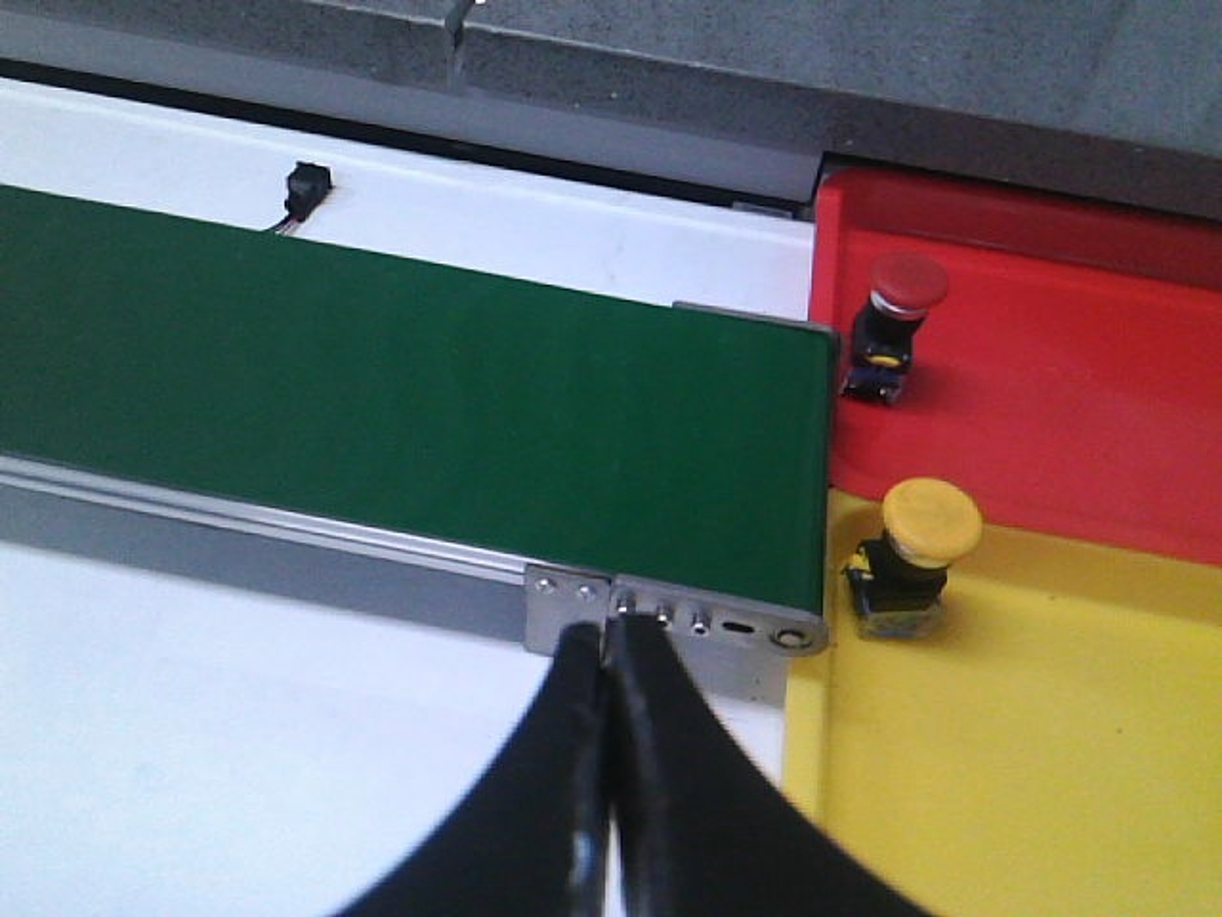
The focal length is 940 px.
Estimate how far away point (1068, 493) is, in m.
0.466
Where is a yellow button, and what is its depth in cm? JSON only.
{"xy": [936, 526], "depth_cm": 36.0}
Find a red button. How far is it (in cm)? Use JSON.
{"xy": [905, 277], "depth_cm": 44.9}
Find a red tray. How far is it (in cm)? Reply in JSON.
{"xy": [1062, 396], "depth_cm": 51.0}
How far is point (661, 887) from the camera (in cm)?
6.4
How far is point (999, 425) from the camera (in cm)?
49.4
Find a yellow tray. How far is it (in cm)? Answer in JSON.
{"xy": [1016, 763], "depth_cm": 38.0}
